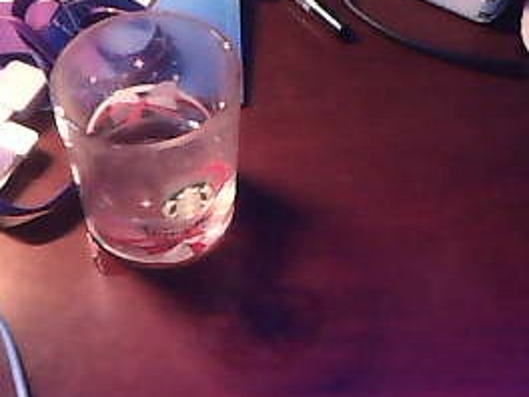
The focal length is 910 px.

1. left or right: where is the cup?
Left
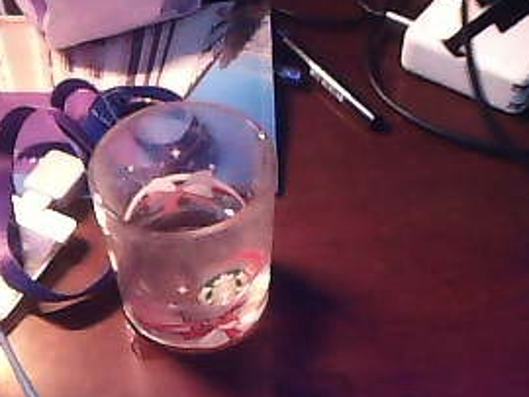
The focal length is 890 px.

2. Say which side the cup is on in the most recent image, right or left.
Left
